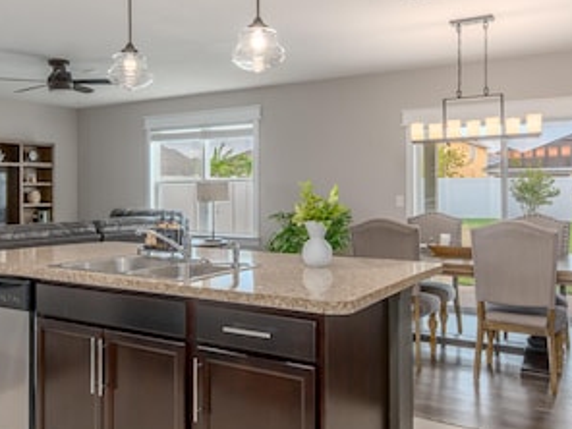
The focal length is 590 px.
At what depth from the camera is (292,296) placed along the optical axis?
1980 millimetres

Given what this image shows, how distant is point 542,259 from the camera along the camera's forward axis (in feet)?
12.4

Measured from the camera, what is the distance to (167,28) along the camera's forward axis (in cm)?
464

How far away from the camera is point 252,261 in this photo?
2.93 m

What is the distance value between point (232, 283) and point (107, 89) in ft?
18.9

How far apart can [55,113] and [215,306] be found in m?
7.51

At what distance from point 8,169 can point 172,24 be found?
15.3 feet

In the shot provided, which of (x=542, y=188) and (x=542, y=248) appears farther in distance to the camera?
(x=542, y=188)

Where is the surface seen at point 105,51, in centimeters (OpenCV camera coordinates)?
(-171, -155, 539)

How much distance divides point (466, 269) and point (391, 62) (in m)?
2.67

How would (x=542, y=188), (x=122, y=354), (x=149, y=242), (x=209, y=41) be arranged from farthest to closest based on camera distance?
(x=542, y=188)
(x=209, y=41)
(x=149, y=242)
(x=122, y=354)

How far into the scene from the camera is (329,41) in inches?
202

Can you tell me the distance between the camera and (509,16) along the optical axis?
14.7ft

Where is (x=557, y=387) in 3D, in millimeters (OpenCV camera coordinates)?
(1716, 1092, 3938)

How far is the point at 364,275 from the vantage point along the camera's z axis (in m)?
2.44

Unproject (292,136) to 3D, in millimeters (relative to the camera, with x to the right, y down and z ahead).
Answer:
(68, -965, 7166)

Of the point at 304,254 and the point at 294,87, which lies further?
the point at 294,87

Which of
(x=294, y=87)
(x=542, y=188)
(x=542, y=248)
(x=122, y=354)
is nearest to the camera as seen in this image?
(x=122, y=354)

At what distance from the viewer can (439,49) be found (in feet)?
18.0

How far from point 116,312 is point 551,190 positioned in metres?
4.88

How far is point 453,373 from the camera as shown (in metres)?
4.25

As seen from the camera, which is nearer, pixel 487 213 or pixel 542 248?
pixel 542 248

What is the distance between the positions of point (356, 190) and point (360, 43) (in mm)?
1972
